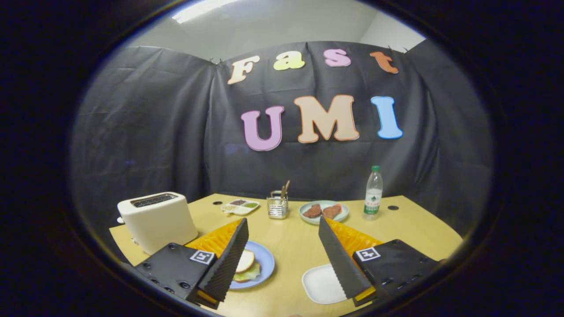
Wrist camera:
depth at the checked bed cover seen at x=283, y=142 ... not in this picture
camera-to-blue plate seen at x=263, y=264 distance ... 24.5 centimetres
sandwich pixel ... x=245, y=265
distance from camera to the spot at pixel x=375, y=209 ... 41.7 centimetres
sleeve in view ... no
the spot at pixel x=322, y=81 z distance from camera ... 76.4 centimetres
